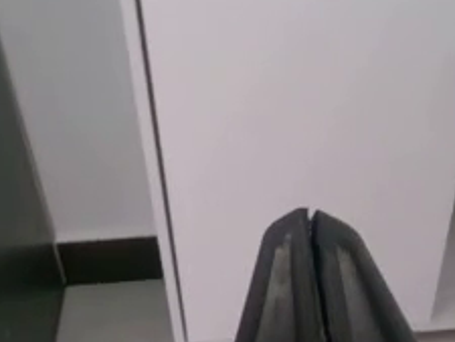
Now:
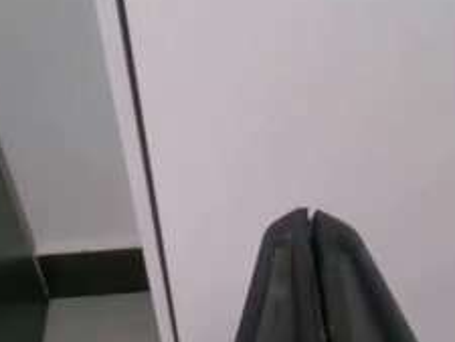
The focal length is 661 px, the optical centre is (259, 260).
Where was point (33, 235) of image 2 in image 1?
[54, 225]
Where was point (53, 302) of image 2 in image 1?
[69, 289]
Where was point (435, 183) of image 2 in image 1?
[382, 137]
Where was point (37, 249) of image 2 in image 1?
[57, 238]
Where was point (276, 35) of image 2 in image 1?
[250, 14]
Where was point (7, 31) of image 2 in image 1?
[38, 42]
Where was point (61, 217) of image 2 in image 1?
[79, 208]
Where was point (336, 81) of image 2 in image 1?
[298, 51]
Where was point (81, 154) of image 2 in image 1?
[97, 151]
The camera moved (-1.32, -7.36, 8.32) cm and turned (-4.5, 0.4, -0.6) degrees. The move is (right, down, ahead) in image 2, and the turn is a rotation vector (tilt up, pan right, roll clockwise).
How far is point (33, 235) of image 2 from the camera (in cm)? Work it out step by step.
In image 1: (54, 225)
Lens distortion: small
With the camera's turn undone = (54, 225) rotated by (4.5, -0.4, 0.6) degrees = (48, 170)
Parallax in y = 170 - 235 = -65 px
Pixels from centre = 170 - 260 = -90 px
Depth = (focal length * move down - pixels from centre * move ahead) / parallax = (661 * (-7.36) - (-90) * 8.32) / (-65) = (-4864.96 - (-748.8)) / (-65) = -4116.16 / (-65) = 63.3 cm
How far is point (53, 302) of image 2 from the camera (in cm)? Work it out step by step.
In image 1: (69, 289)
Lens distortion: small
With the camera's turn undone = (69, 289) rotated by (4.5, -0.4, 0.6) degrees = (64, 235)
Parallax in y = 235 - 302 = -67 px
Pixels from centre = 235 - 260 = -25 px
Depth = (focal length * move down - pixels from centre * move ahead) / parallax = (661 * (-7.36) - (-25) * 8.32) / (-67) = (-4864.96 - (-208)) / (-67) = -4656.96 / (-67) = 69.5 cm
